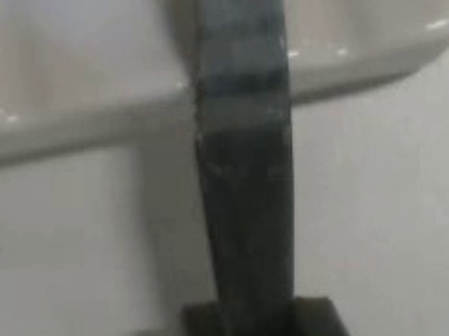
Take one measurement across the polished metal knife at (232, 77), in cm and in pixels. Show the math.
Real size ≈ 1.6 cm
Opposite edges: (196, 79), (287, 75)
Size in pixels = √((287 - 196)² + (79 - 75)²) = 91 px
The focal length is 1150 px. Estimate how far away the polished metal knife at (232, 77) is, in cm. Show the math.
Distance = focal length × real size / size in pixels = 1150 × 1.6 / 91 = 20.2 cm
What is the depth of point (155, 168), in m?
0.218
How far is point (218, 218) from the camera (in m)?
0.196
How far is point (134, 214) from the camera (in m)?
0.216
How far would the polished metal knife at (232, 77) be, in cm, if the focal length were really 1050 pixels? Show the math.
Distance = focal length × real size / size in pixels = 1050 × 1.6 / 91 = 18.5 cm
